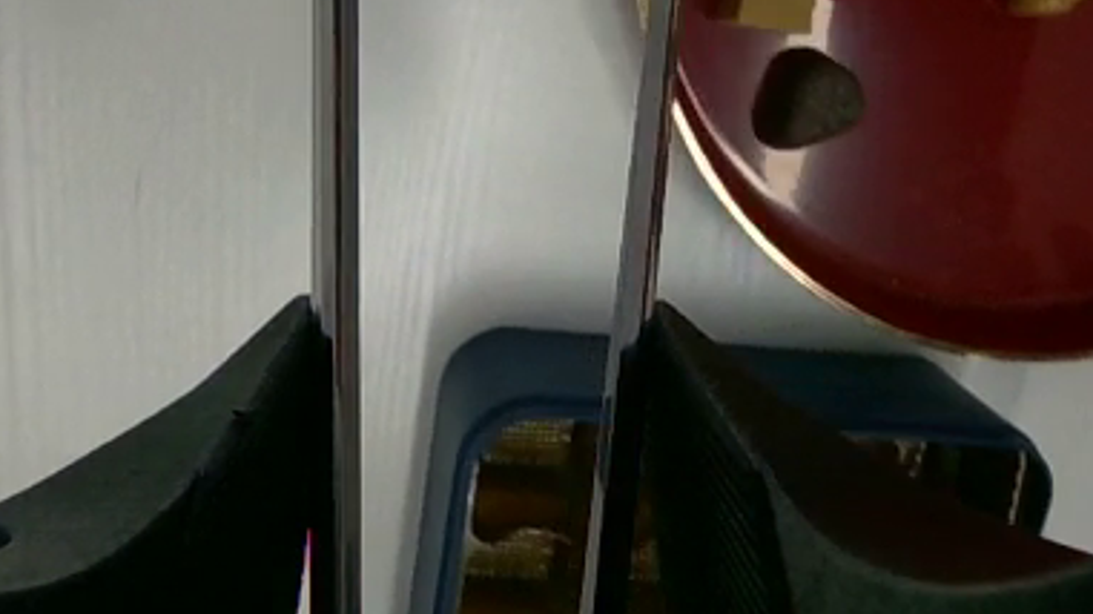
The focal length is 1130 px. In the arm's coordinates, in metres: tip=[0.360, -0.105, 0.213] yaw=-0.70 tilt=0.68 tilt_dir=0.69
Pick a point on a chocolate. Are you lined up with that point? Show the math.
Chocolate: at (810, 96)
Going straight down, the gripper lands at: (391, 109)
Offset right in the picture ≈ 0.124 m
Offset up in the picture ≈ 0.004 m
Picture right, in the arm's axes = (cos(yaw), sin(yaw)) = (cos(-0.70), sin(-0.70)) = (0.765, -0.644)
Picture up, in the arm's axes = (-sin(yaw), cos(yaw)) = (0.644, 0.765)
Move = offset right * picture right + offset up * picture up = 0.124 * (0.765, -0.644) + 0.004 * (0.644, 0.765) = (0.097, -0.077) m
Goal = tip + move = (0.360, -0.105) + (0.097, -0.077) = (0.457, -0.182) m
Length of the move = sqrt(0.097^2 + (-0.077)^2) = 0.124 m
Lined up (within 0.02 m)? 0.124 >= 0.02, so no
